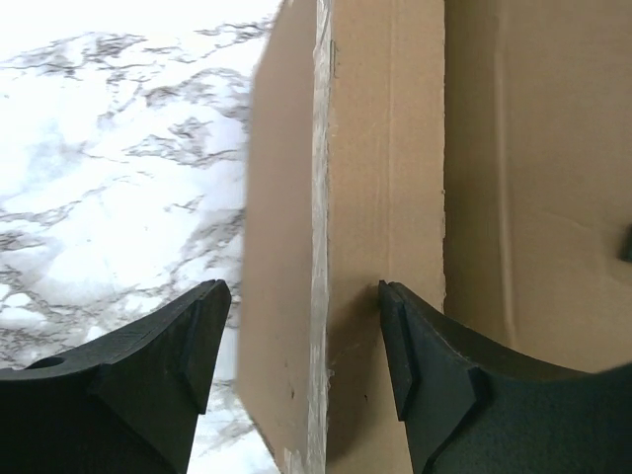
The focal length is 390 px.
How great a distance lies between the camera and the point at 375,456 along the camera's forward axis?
0.143 meters

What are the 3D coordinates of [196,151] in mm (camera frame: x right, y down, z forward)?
(-103, -76, 324)

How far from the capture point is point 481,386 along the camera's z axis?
0.200ft

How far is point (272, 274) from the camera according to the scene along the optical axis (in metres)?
0.218

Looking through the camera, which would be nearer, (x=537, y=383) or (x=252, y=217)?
(x=537, y=383)

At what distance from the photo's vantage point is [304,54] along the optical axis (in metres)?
0.182

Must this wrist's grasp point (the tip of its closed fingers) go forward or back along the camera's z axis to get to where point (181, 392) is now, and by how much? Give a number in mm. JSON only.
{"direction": "back", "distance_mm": 46}

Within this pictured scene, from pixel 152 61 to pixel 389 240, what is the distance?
0.936ft

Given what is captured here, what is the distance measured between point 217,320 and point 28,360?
244 millimetres

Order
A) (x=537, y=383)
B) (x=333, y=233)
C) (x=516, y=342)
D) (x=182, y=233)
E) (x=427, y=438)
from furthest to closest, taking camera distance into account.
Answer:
(x=182, y=233), (x=516, y=342), (x=333, y=233), (x=427, y=438), (x=537, y=383)

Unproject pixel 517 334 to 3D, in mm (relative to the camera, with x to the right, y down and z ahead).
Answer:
(93, 43, 180)

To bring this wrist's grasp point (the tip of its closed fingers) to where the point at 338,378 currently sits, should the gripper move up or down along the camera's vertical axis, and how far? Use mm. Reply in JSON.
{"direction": "down", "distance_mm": 30}

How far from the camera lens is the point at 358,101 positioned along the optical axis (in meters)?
0.149

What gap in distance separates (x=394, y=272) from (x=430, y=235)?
2.3 cm

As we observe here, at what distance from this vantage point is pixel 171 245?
313 millimetres

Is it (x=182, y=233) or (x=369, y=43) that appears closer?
(x=369, y=43)

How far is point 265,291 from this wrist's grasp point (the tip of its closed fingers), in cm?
8.7

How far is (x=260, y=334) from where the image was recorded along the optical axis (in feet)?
0.786

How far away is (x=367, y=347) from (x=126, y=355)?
0.090 meters

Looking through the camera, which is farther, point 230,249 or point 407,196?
point 230,249

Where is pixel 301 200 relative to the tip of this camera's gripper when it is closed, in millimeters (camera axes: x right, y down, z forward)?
(-1, -37, 23)

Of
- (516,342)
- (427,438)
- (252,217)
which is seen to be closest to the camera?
(427,438)

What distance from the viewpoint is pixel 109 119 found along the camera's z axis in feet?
1.032

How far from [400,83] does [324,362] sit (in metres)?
0.113

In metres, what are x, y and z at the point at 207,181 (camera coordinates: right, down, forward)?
(-0.093, -0.051, 0.323)

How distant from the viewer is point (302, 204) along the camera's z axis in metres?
0.170

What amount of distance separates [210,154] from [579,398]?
321 millimetres
